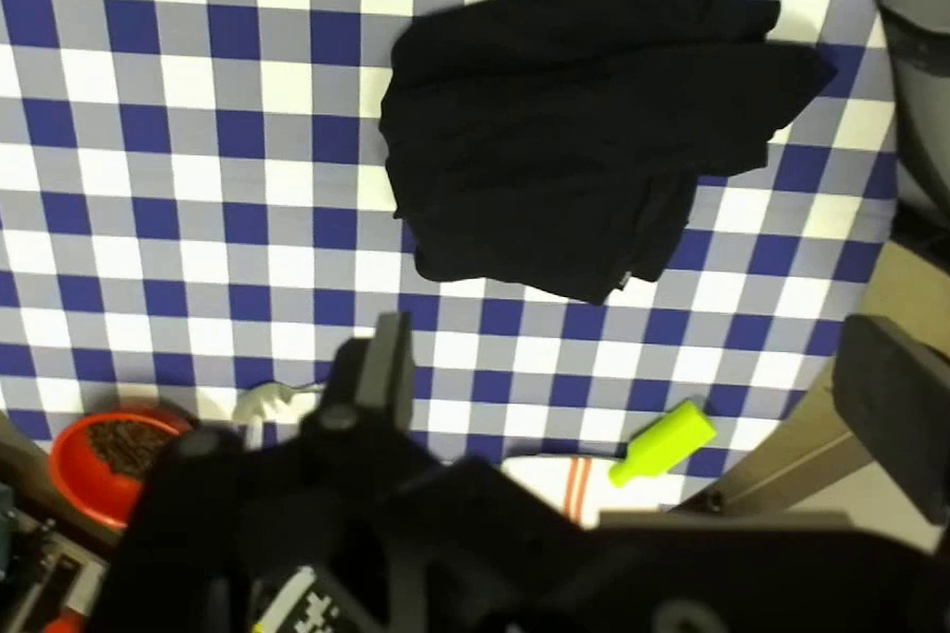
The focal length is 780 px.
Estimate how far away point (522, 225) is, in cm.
69.3
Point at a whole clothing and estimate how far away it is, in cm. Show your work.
Position in the image: (569, 137)
Endpoints: (395, 194), (832, 64)
Size in pixels = √((832 − 395)² + (194 − 64)²) = 456 px
True size ≈ 38.1 cm
Depth = focal length × true size / size in pixels = 780 × 38.1 / 456 = 65.2 cm
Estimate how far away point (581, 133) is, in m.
0.645
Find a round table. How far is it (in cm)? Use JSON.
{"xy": [147, 84], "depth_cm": 66.2}
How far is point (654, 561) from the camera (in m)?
0.080
